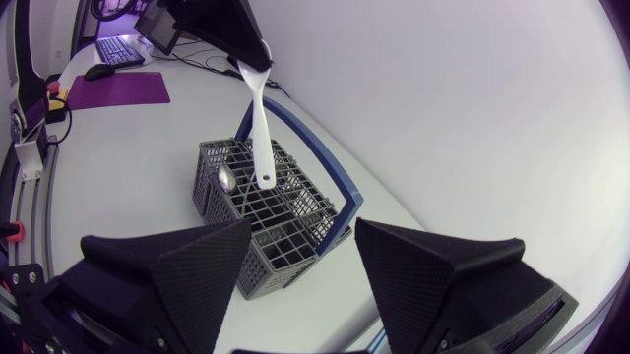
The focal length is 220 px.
pixel (x=284, y=308) z distance from camera	0.287 metres
pixel (x=392, y=102) distance from lens	0.687 metres
camera depth of pixel (x=298, y=298)	0.309 metres
